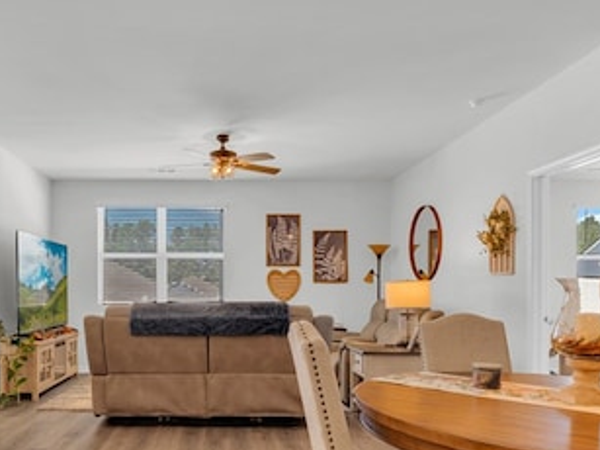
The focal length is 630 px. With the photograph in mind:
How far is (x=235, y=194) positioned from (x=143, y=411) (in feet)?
13.3

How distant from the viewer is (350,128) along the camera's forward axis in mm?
5853

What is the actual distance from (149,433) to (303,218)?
4.42m

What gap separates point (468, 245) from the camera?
6.11m

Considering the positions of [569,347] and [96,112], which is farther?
[96,112]

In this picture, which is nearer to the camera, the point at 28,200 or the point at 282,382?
the point at 282,382

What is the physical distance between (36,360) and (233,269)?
125 inches

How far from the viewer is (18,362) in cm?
547

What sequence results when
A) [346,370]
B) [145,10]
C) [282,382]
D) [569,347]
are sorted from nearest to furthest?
[569,347] < [145,10] < [282,382] < [346,370]

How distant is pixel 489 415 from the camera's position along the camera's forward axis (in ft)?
6.15

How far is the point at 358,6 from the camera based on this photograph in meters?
3.40

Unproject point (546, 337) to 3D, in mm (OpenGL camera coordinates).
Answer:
(1763, -841, -4845)

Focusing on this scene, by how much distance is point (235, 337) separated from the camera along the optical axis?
488 centimetres

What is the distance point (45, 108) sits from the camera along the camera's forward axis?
488cm

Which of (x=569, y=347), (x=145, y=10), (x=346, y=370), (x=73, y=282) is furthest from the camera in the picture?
(x=73, y=282)

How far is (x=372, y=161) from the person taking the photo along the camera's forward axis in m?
7.39

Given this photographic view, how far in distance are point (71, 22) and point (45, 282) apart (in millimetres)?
3870

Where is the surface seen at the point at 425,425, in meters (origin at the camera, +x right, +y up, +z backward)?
(0.32, -0.53, -1.66)

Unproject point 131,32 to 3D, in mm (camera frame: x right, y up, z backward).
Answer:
(-953, 1073, -3526)

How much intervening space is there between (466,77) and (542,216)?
116cm

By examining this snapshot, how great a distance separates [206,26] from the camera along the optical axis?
139 inches

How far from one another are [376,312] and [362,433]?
2.69m

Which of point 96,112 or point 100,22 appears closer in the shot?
point 100,22
